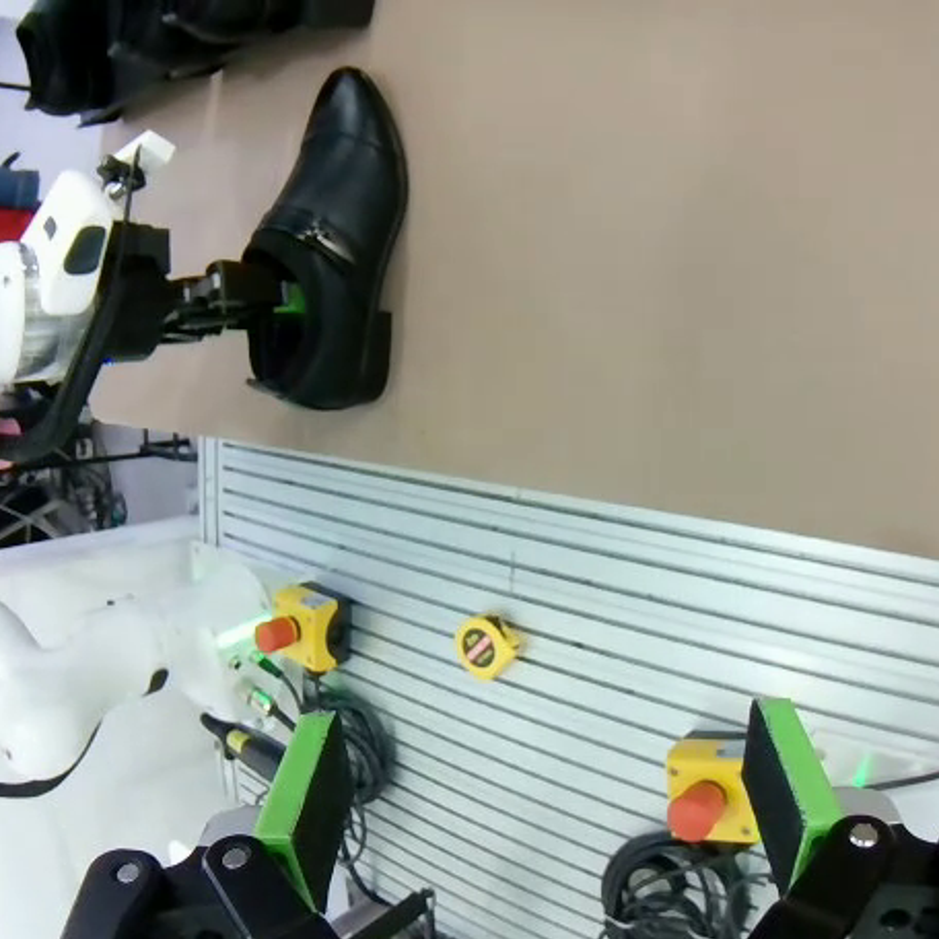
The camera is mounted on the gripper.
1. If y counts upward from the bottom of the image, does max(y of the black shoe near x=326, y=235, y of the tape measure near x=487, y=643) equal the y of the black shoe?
yes
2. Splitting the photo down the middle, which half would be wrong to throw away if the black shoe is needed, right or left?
left
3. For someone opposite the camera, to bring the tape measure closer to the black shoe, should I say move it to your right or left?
right
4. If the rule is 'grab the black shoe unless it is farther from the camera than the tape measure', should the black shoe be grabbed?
yes
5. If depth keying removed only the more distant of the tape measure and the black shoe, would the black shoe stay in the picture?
yes
